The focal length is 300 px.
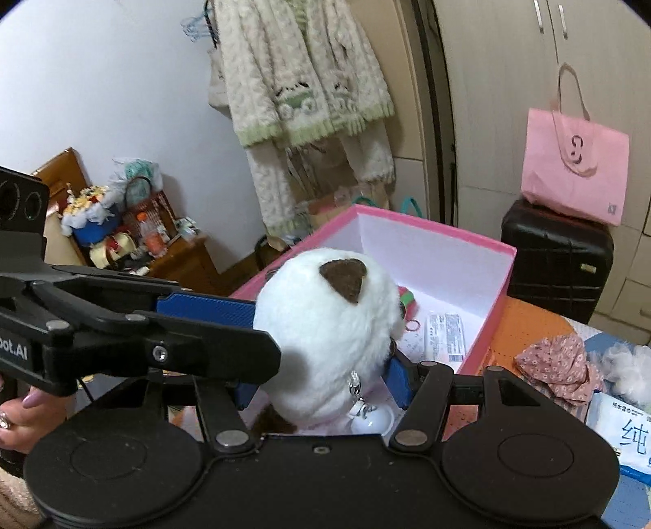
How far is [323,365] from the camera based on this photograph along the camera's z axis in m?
0.113

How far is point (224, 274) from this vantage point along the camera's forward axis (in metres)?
1.595

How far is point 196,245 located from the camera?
40.81 inches

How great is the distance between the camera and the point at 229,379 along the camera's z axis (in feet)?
0.293

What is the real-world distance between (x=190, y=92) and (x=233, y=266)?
3.128 feet

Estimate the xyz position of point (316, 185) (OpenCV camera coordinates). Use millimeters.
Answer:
(-21, -496, 1498)

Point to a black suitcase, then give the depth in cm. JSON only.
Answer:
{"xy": [558, 261], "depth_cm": 62.5}

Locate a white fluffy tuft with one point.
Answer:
(627, 364)

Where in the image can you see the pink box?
(494,293)

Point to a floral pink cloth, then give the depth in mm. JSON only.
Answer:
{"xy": [558, 366], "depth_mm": 202}

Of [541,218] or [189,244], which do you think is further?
[189,244]

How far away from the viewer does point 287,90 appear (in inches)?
29.85

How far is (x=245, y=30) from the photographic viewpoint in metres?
0.616

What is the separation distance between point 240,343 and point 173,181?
1.406 meters

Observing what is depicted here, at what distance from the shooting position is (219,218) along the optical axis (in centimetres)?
147.0

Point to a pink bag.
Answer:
(574, 163)

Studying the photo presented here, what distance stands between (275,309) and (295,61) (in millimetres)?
904

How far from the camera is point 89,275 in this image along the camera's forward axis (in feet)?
0.432

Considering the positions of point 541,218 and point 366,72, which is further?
point 366,72

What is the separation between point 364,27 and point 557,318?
3.692ft

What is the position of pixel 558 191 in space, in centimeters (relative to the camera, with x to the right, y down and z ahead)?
(62.5, -24.1, 59.1)

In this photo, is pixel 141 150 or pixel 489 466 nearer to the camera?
pixel 489 466

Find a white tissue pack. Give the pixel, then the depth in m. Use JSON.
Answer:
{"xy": [446, 336], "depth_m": 0.297}
